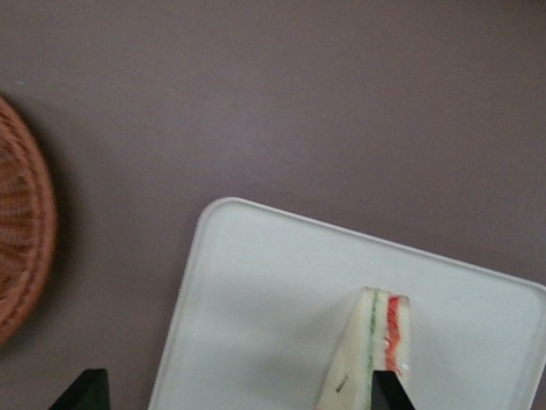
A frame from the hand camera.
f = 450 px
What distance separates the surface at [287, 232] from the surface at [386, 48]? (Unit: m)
0.207

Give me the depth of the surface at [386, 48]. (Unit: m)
0.452

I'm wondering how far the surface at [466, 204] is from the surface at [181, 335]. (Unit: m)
0.318

